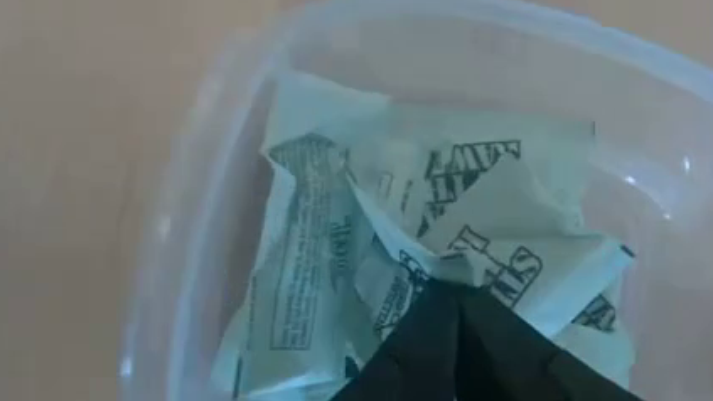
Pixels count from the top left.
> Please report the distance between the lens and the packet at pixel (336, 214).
10.7 cm.
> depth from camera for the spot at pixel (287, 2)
11.7 cm.
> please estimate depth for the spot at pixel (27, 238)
10.2 cm.
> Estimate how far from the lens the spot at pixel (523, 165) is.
11.5 cm.
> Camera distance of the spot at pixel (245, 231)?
11.6 cm.
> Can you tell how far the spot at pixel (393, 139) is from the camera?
11.2 cm.
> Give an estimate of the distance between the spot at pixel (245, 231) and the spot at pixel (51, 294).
3.7 cm.
